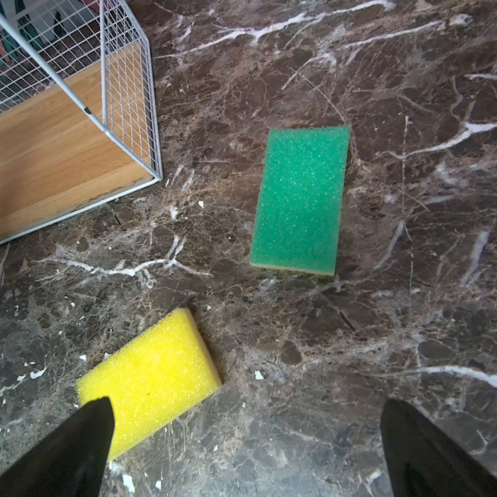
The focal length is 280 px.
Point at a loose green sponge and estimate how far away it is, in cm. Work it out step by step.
Position in the image: (300, 199)
Edges: (291, 270), (308, 128)
Size in the image = sqrt((308 - 291)**2 + (270 - 128)**2) = 143 px
True size ~ 11.6 cm
Depth = focal length * true size / size in the image = 280 * 11.6 / 143 = 22.7 cm
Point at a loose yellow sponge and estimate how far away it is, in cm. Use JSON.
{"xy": [151, 377], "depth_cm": 22.3}
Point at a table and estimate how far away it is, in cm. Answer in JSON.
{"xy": [474, 141], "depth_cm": 21.7}
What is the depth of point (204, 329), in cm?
24.4
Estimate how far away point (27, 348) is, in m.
0.299
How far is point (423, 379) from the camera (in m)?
0.190
